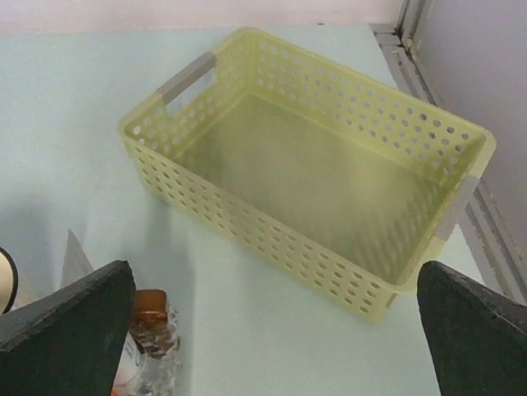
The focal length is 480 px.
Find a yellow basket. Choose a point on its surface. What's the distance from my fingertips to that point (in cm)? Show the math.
Where the fingertips would meet: pixel (273, 270), depth ≈ 14.9 cm
Yellow basket: pixel (267, 230), depth ≈ 39.1 cm
Ahead = object depth − fingertip depth = 39.1 − 14.9 = 24.2 cm
Right of the fingertips ≈ -0.6 cm
Down from the fingertips ≈ -0.5 cm
Straight-line distance = √(ahead² + right² + down²) = √(24.2² + (-0.6)² + (-0.5)²) = 24.2 cm
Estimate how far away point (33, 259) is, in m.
0.432
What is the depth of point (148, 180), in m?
0.462
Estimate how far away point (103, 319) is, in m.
0.124
